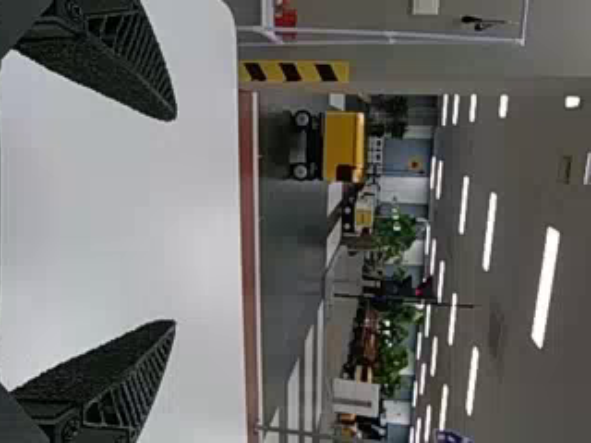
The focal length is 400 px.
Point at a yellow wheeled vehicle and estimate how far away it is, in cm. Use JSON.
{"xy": [335, 157], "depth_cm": 409.0}
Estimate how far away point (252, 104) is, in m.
2.991
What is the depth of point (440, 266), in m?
7.761
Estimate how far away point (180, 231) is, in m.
0.456
